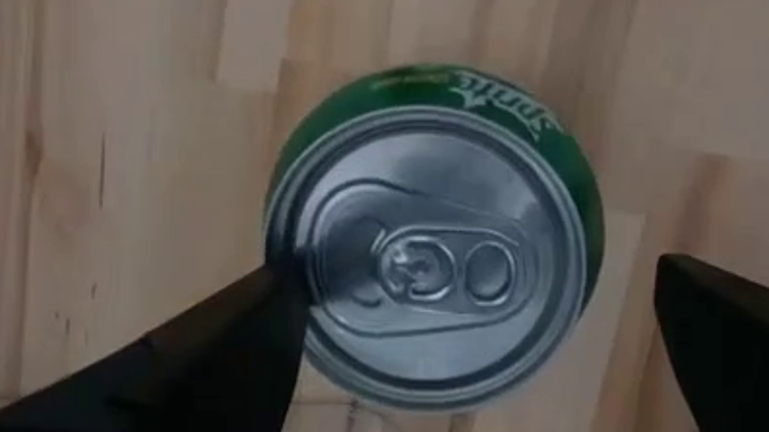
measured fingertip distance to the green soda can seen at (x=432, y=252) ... 12 millimeters
